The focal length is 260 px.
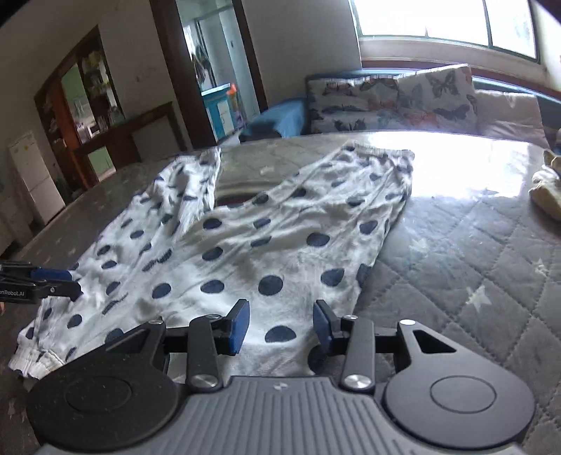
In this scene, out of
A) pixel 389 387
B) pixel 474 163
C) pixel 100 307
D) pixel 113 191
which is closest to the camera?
pixel 389 387

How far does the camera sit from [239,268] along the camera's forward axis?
21.8 cm

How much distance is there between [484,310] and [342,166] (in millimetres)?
274

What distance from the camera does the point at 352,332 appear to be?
0.082m

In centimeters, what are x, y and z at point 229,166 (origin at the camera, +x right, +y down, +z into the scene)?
(-9.3, -13.7, 44.8)

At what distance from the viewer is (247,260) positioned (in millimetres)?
224

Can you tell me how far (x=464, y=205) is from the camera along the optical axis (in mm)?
266

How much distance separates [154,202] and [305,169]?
23.7 centimetres

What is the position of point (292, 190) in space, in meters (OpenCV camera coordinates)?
(0.014, -0.064, 0.320)

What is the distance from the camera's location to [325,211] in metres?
0.268

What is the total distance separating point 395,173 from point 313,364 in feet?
0.974

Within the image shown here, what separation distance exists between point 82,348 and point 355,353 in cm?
21.1

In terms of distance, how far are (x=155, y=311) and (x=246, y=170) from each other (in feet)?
0.972

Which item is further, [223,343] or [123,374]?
[223,343]

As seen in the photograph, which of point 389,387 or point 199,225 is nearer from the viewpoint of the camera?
point 389,387

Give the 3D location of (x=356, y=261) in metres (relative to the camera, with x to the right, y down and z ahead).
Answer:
(0.060, 0.016, 0.204)

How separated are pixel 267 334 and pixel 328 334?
0.215 feet

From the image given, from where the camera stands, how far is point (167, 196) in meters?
0.366

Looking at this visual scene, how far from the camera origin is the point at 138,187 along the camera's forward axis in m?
0.443

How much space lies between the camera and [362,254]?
211mm

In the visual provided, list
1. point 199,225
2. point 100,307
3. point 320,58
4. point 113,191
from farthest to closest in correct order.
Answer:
point 320,58 > point 113,191 > point 199,225 > point 100,307

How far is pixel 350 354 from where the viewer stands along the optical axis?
0.224ft

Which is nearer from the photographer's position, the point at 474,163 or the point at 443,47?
the point at 474,163
